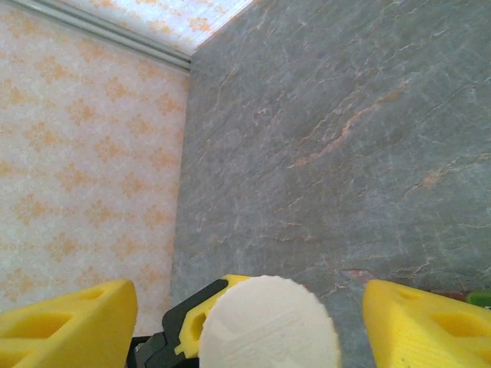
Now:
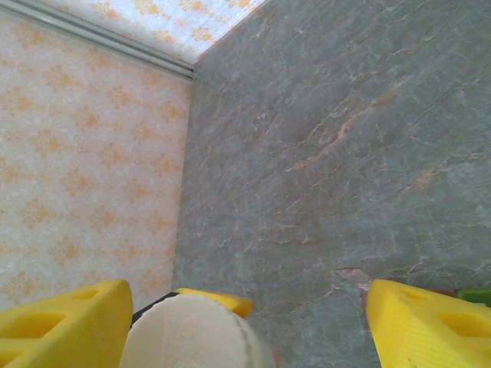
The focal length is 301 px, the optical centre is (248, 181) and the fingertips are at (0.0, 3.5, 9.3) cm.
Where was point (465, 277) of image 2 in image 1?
[473, 278]
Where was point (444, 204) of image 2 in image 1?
[452, 204]
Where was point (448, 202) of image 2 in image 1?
[456, 202]
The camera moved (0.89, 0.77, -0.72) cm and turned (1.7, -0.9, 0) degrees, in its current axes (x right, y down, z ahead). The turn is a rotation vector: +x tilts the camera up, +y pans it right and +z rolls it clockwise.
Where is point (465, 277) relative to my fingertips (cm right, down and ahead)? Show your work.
Match in image 1: (473, 278)
Lens distortion: small
With the camera's turn undone = (473, 278) rotated by (-1.7, 0.9, 0) degrees = (483, 289)
Disparity in x = 483 − 465 = 18 px
Pixels from centre = 483 − 248 = 235 px
Depth = (focal length × move right − pixels from centre × move ahead) / disparity = (301 × 0.89 − 235 × (-0.72)) / 18 = (267.89 − (-169.2)) / 18 = 437.09 / 18 = 24.3 cm
Right of the camera ≈ 17.7 cm
Down from the camera ≈ 7.8 cm
Offset = (right, down, depth) − fingertips = (17.7, 7.8, 24.3) − (0.0, 3.5, 9.3) = (17.7, 4.3, 15.0) cm
Is that point where the fingertips would close? no
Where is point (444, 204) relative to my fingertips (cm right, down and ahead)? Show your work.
Match in image 1: (452, 204)
Lens distortion: small
With the camera's turn undone = (452, 204) rotated by (-1.7, 0.9, 0) degrees = (460, 213)
Disparity in x = 460 − 444 = 16 px
Pixels from centre = 460 − 248 = 212 px
Depth = (focal length × move right − pixels from centre × move ahead) / disparity = (301 × 0.89 − 212 × (-0.72)) / 16 = (267.89 − (-152.64)) / 16 = 420.53 / 16 = 26.3 cm
Right of the camera ≈ 17.3 cm
Down from the camera ≈ 2.0 cm
Offset = (right, down, depth) − fingertips = (17.3, 2.0, 26.3) − (0.0, 3.5, 9.3) = (17.3, -1.5, 17.0) cm
Is that point where the fingertips would close? no
